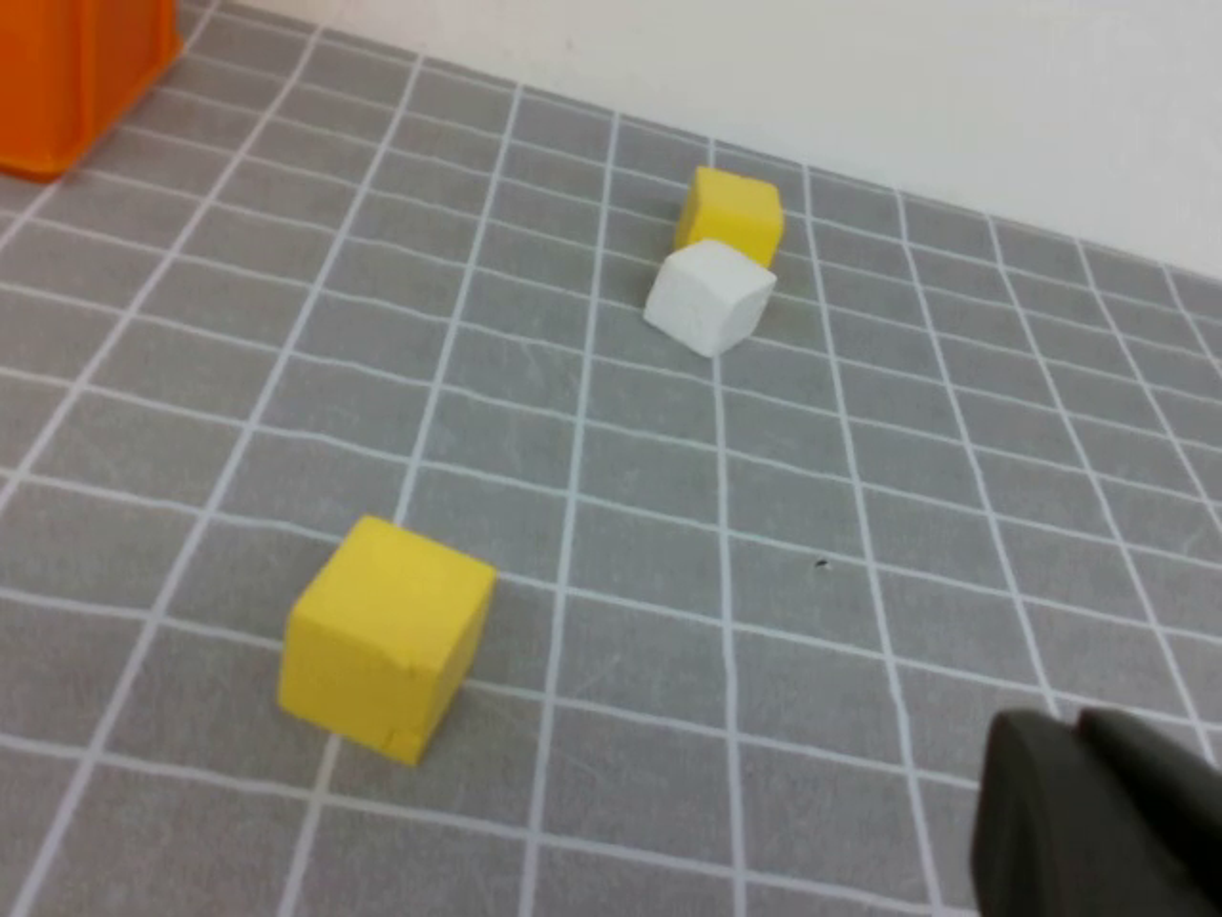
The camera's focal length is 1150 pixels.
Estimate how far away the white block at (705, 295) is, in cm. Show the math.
Physical size ≈ 4.3 cm
Edge pixels: (659, 272), (756, 321)
Size in pixels = √((756 − 659)² + (321 − 272)²) = 109 px
Distance = focal length × physical size ÷ size in pixels = 1150 × 4.3 ÷ 109 = 45.4 cm
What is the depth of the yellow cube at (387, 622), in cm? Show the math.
Physical size ≈ 4.9 cm
Edge pixels: (339, 732), (424, 540)
Size in pixels = √((424 − 339)² + (732 − 540)²) = 210 px
Distance = focal length × physical size ÷ size in pixels = 1150 × 4.9 ÷ 210 = 26.8 cm
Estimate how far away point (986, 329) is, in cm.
51.3
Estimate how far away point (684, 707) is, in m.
0.306
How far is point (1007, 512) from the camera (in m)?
0.411
